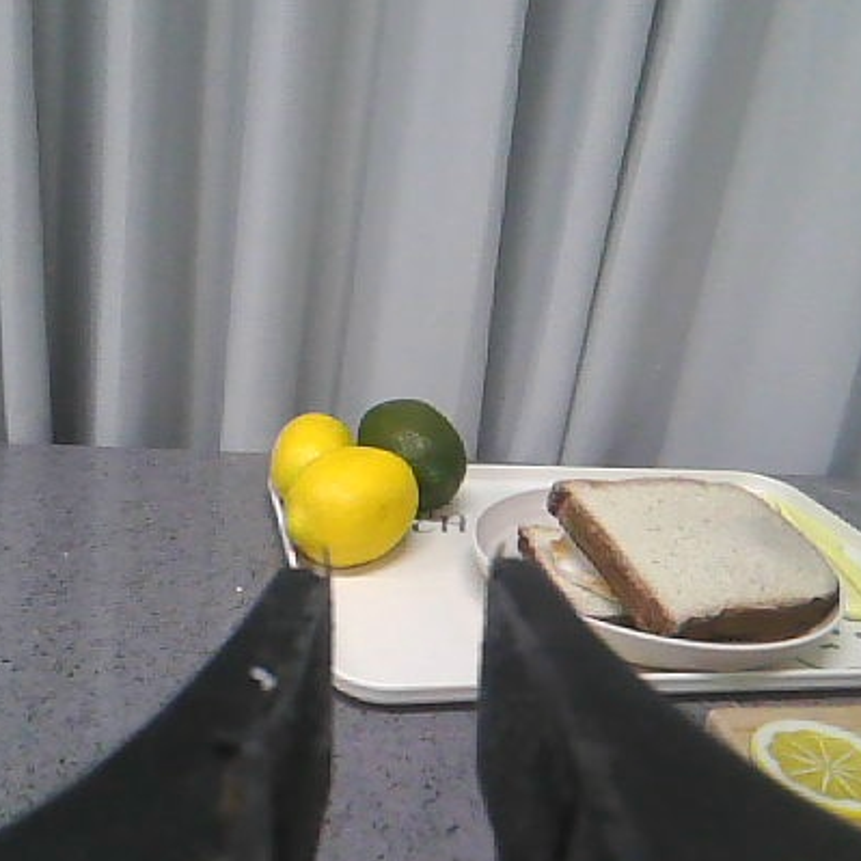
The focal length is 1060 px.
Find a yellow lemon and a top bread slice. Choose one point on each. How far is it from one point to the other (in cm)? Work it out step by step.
Yellow lemon: at (350, 506), depth ≈ 56.6 cm
Top bread slice: at (700, 562), depth ≈ 53.8 cm
Gap across the image ≈ 18.0 cm
Depth gap = 56.6 - 53.8 = 2.8 cm
Distance = sqrt(gap across the image^2 + depth gap^2) = sqrt(18.0^2 + 2.8^2) = 18.2 cm
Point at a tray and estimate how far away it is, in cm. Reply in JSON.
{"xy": [408, 609], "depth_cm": 55.2}
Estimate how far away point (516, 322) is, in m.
0.78
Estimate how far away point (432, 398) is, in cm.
77.1
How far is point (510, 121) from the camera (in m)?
0.71
